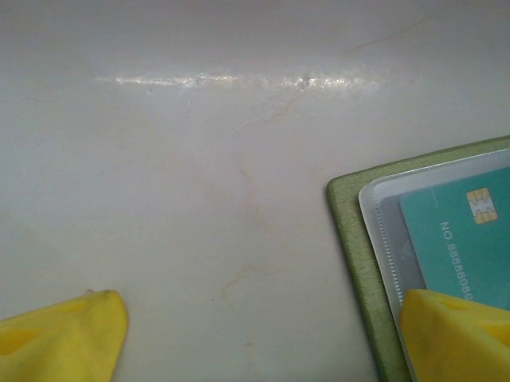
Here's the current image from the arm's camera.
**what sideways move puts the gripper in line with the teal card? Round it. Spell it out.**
Seven centimetres to the right

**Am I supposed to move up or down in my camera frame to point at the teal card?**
Up

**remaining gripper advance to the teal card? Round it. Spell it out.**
Two centimetres

